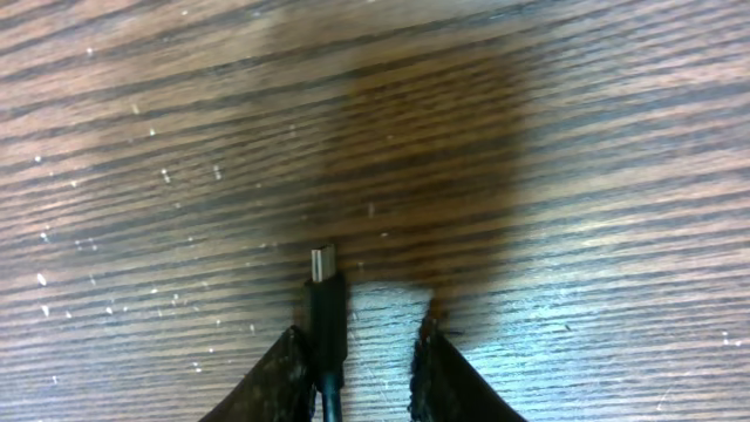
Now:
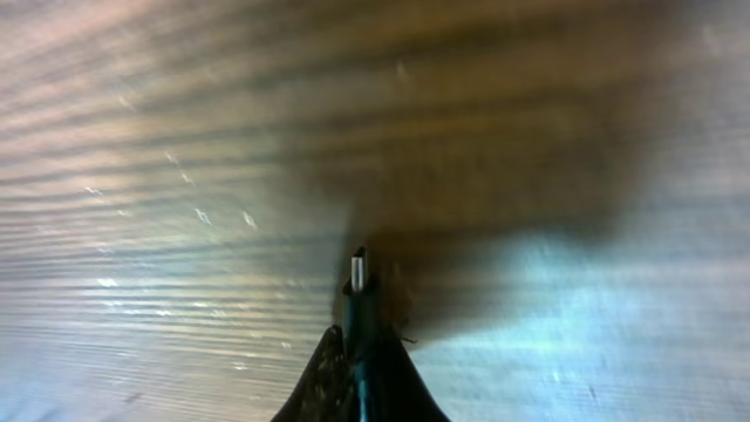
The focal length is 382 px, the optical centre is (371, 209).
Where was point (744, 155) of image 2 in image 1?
[657, 52]
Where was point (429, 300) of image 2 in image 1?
[405, 242]
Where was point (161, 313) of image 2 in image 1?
[107, 310]
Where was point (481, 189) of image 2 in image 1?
[446, 109]
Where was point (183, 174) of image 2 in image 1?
[147, 126]
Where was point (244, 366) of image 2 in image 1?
[204, 366]
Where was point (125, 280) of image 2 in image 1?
[67, 272]
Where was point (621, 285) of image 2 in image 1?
[580, 196]
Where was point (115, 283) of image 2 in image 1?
[53, 278]
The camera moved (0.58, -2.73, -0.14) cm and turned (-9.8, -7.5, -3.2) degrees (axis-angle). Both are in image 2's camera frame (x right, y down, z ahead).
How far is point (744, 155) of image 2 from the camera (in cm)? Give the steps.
In image 1: (657, 52)
Lens distortion: small
Without the rotation = (657, 52) rotated by (9.8, 7.5, 3.2) degrees = (792, -36)
Parallax in y = -36 - 155 = -191 px
Pixels from centre = -36 - 209 = -245 px
Depth = (focal length * move down - pixels from centre * move ahead) / parallax = (382 * (-2.73) - (-245) * (-0.14)) / (-191) = (-1042.86 - 34.3) / (-191) = -1077.16 / (-191) = 5.6 cm
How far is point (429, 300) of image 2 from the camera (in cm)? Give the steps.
In image 1: (405, 242)
Lens distortion: small
Without the rotation = (405, 242) rotated by (9.8, 7.5, 3.2) degrees = (456, 180)
Parallax in y = 180 - 300 = -120 px
Pixels from centre = 180 - 209 = -29 px
Depth = (focal length * move down - pixels from centre * move ahead) / parallax = (382 * (-2.73) - (-29) * (-0.14)) / (-120) = (-1042.86 - 4.06) / (-120) = -1046.92 / (-120) = 8.7 cm
